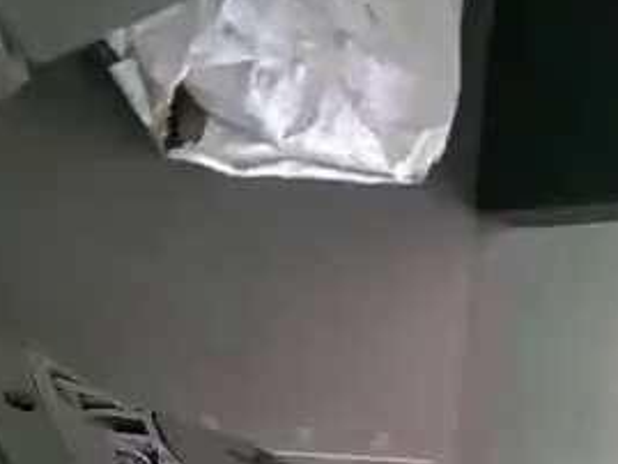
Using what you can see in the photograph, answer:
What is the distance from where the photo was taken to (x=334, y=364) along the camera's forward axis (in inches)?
15.80

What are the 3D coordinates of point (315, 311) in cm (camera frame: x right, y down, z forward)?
(0.4, 3.1, 39.7)

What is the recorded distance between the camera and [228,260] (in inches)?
14.59

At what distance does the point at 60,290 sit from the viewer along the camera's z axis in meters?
0.327

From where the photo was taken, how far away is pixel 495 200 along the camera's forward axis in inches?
18.23

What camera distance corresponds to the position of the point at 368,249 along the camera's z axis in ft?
1.378

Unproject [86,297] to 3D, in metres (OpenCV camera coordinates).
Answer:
(-0.066, 0.021, 0.332)

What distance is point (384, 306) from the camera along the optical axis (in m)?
0.425

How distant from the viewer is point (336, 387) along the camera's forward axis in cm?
40.2

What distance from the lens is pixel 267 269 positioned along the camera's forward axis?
38.2cm

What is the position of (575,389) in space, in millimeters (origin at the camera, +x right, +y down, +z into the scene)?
(147, 86, 536)

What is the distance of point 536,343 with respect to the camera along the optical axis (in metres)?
0.508
